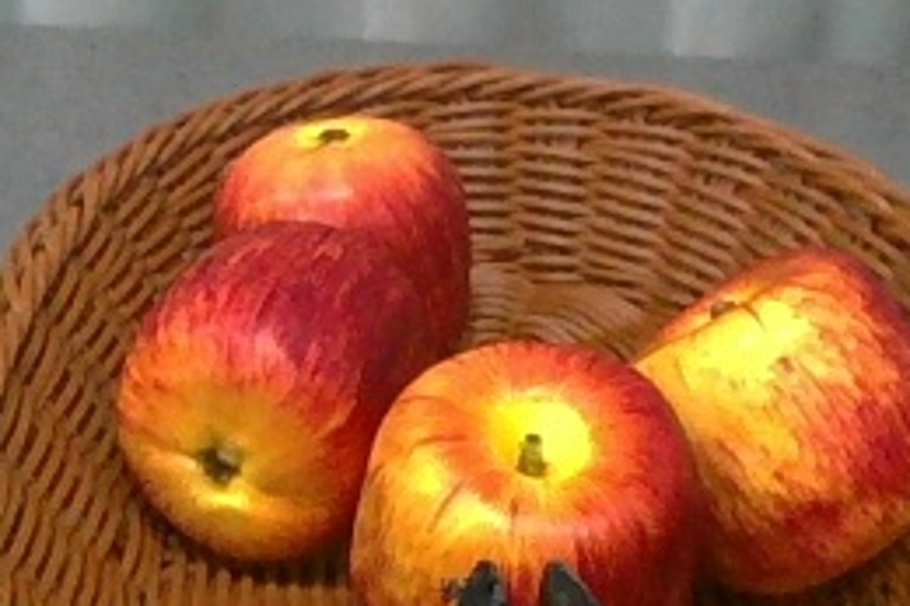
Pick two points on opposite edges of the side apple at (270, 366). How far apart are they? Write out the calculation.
Actual size ≈ 7.6 cm
Edges: (189, 537), (337, 227)
Size in the image = √((337 - 189)² + (537 - 227)²) = 344 px
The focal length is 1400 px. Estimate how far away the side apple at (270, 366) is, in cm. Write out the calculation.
Distance from the camera = focal length × actual size / size in the image = 1400 × 7.6 / 344 = 30.9 cm
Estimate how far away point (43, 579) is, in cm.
27.1
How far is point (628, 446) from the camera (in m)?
0.26
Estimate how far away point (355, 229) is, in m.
0.34
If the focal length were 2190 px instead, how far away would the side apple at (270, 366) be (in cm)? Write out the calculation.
Distance from the camera = focal length × actual size / size in the image = 2190 × 7.6 / 344 = 48.4 cm
